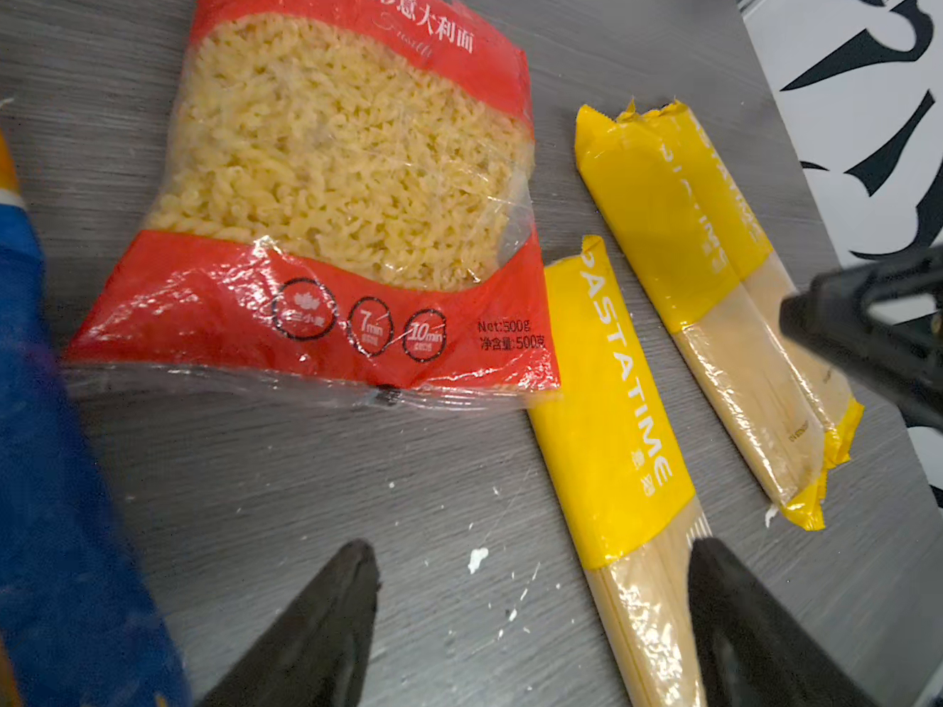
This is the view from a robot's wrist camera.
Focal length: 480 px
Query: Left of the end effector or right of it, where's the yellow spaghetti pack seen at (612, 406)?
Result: To grasp the yellow spaghetti pack seen at (612, 406), the jaws have to slide right.
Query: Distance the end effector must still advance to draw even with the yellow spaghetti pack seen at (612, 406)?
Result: Along the tool axis, the yellow spaghetti pack seen at (612, 406) sits beyond the tool tip by 13.8 centimeters.
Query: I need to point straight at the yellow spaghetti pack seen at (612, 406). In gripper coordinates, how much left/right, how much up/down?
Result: To line the gripper up with the yellow spaghetti pack seen at (612, 406) in its own frame, it should move 4.7 centimeters to the right and 7.2 centimeters down.
